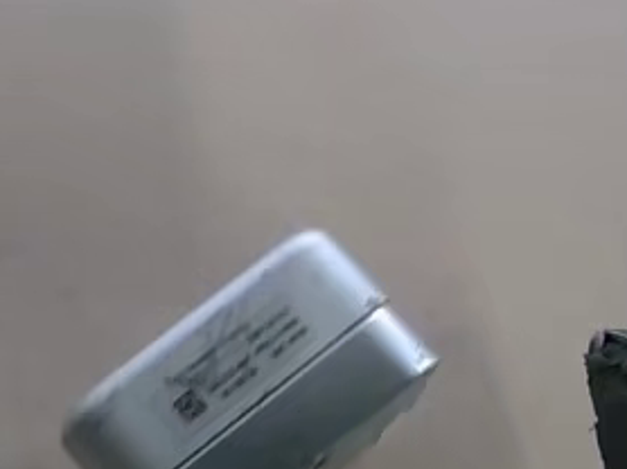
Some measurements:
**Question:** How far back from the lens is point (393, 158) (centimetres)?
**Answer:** ~15.8 centimetres

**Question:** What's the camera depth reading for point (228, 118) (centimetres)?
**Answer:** ~16.0 centimetres

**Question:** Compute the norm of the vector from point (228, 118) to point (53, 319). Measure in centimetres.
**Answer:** ~4.8 centimetres

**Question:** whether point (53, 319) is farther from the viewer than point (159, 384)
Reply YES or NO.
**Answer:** YES

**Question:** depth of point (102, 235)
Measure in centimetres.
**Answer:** ~14.7 centimetres

